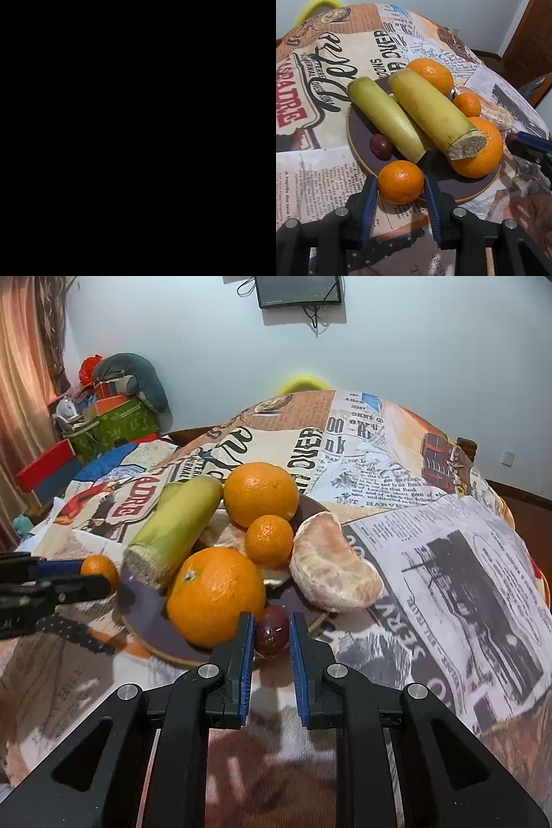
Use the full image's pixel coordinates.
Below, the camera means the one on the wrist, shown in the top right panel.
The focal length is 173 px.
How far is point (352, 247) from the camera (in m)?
0.065
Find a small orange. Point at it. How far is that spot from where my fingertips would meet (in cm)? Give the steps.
Where the fingertips would meet: pixel (401, 181), depth ~ 13.1 cm
Small orange: pixel (401, 181), depth ~ 11.2 cm
Ahead = object depth - fingertip depth = 11.2 - 13.1 = -1.9 cm
Right of the fingertips ~ 0.0 cm
Down from the fingertips ~ -0.5 cm
Straight-line distance = sqrt(ahead**2 + right**2 + down**2) = sqrt((-1.9)**2 + 0.0**2 + (-0.5)**2) = 2.0 cm
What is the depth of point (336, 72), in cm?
27.3
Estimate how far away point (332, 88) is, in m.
0.234
